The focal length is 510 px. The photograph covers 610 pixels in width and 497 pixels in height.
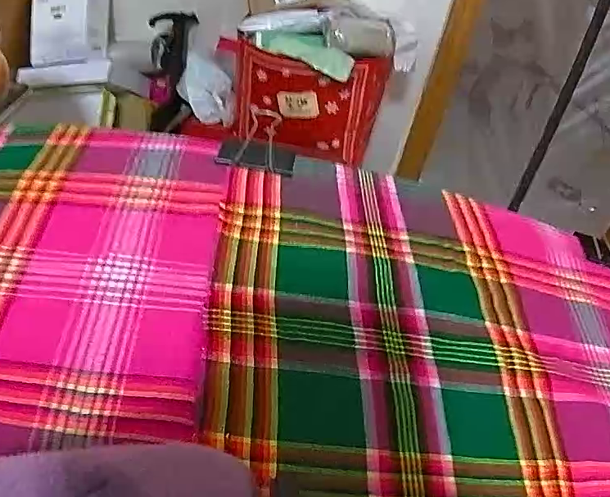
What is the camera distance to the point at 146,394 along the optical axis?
189 mm

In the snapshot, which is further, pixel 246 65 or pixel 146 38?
pixel 146 38

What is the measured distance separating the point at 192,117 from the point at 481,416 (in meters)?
1.031

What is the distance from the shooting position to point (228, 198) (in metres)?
0.291

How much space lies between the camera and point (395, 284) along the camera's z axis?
0.263 m

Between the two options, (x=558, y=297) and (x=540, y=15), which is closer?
(x=558, y=297)

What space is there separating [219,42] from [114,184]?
981 mm

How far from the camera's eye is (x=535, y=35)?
4.077ft

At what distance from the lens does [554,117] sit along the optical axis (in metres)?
1.390

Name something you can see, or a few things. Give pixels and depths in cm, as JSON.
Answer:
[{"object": "red bag", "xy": [306, 98], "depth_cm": 92.7}, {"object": "binder clip", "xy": [253, 151], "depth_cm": 33.3}]

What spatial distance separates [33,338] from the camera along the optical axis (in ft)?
0.645

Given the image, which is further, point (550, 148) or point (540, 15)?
point (550, 148)

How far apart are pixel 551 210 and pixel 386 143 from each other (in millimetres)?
736

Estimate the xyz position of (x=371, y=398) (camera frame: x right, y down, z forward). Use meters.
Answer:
(0.029, 0.064, 0.209)

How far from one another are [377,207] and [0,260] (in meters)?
0.221

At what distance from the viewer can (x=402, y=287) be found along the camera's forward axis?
10.35 inches

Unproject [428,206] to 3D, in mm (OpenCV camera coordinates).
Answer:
(82, -30, 328)

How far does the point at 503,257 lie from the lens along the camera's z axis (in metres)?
0.306
